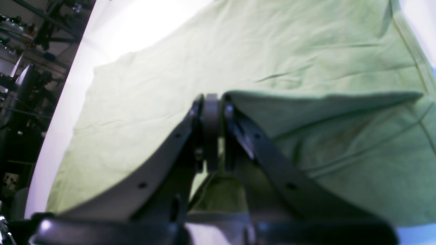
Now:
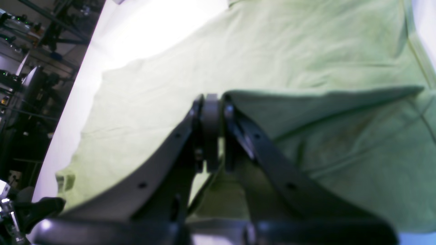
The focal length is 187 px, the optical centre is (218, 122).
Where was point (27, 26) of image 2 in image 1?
[21, 28]
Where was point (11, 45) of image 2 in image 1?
[5, 47]
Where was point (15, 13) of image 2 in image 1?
[9, 15]
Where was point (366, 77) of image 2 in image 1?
[351, 57]
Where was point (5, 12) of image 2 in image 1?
[0, 14]
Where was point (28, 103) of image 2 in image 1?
[21, 102]
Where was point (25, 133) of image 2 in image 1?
[19, 132]
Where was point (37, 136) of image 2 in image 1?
[31, 135]
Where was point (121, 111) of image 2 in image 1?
[113, 105]
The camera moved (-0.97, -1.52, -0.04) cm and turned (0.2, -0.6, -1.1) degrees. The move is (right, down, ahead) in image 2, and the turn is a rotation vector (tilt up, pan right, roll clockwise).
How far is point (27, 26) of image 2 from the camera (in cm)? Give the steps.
Same point in image 1: (21, 28)
Lens distortion: too large to triangulate
Depth ≈ 261.0 cm
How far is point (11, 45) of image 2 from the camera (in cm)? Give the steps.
Same point in image 1: (5, 47)
Lens distortion: too large to triangulate
Depth ≈ 250.1 cm
